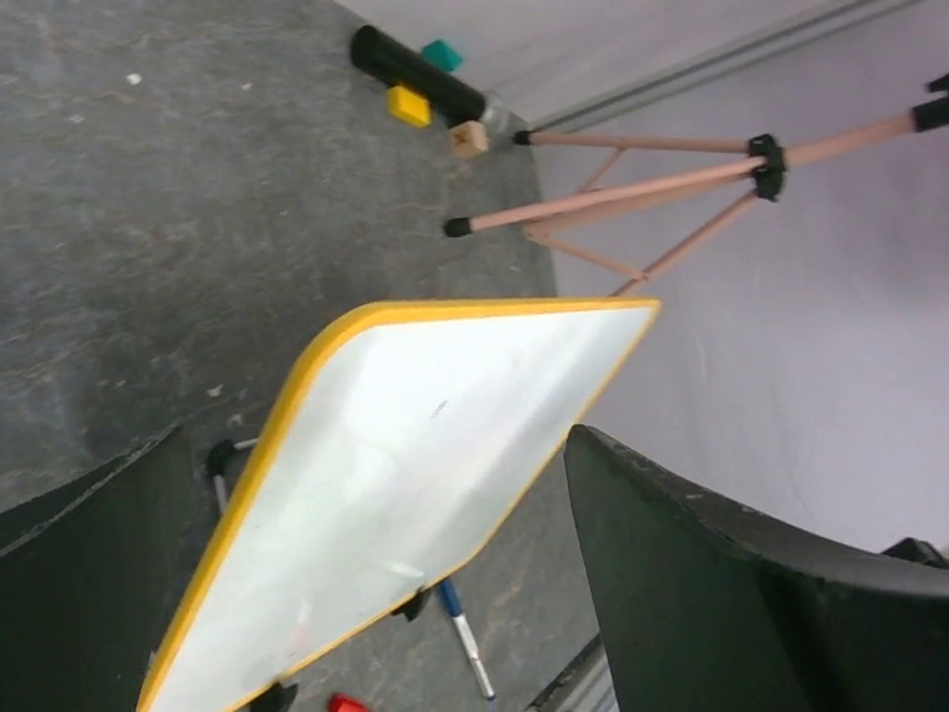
Q1. How far must you still advance to be level with the yellow strip? Use a full sentence.
A1. Counting only the direction the gripper points, the yellow strip is ahead of the jaw tips by 0.060 m.

Q2. Does the ray from the fingers go within 0.04 m of the yellow strip? (Y/N)
A2. Y

